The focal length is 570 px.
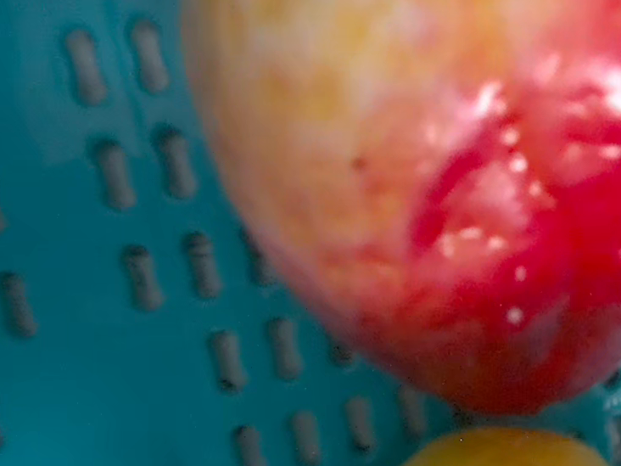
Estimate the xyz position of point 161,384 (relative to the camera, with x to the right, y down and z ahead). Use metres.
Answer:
(-0.021, 0.023, 0.104)

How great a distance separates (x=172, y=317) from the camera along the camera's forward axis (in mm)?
102

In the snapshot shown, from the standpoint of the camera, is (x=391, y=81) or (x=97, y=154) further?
(x=97, y=154)

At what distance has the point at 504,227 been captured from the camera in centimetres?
4.8

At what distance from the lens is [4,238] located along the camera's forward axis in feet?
0.344

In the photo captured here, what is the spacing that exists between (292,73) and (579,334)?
0.038 m

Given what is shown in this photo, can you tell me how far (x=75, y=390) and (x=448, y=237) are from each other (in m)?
0.077

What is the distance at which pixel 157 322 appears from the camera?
0.103 meters

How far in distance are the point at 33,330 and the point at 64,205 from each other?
20mm

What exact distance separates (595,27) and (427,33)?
13mm

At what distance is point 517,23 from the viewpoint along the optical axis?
0.042 meters

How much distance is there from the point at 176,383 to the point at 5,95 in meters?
0.047

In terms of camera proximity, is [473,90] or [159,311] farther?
[159,311]

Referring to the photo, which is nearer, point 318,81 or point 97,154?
point 318,81

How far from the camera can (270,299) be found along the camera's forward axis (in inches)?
3.91

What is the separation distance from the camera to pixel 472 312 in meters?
0.054

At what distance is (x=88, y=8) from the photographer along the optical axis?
99mm

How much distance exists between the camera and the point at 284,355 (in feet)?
0.333

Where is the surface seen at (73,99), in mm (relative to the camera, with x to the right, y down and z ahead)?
(-32, -18, 101)

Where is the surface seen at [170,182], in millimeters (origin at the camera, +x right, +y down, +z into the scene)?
(-20, -7, 100)
